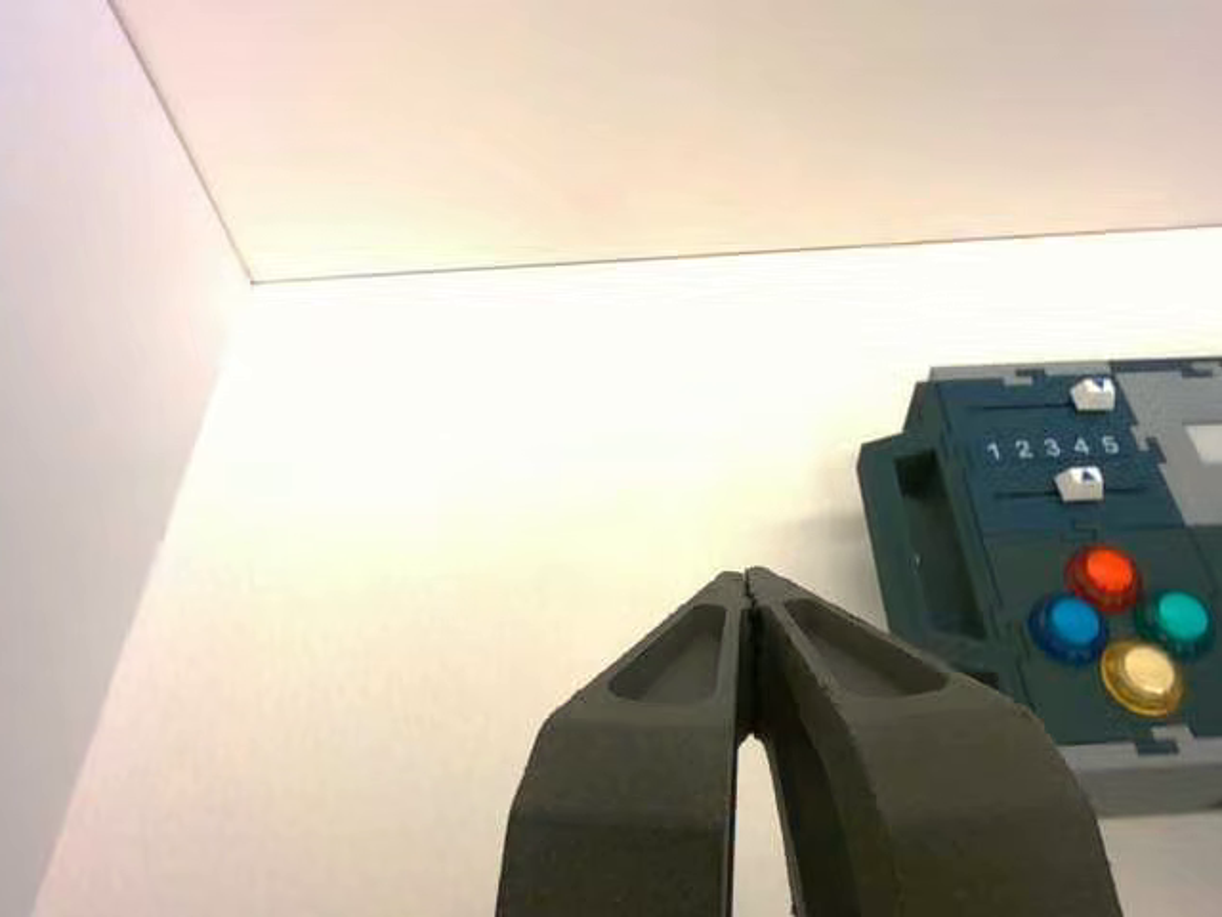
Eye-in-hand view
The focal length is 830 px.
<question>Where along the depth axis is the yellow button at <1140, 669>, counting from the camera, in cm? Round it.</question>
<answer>approx. 34 centimeters</answer>
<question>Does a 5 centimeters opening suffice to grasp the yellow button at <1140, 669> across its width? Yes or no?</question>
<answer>yes</answer>
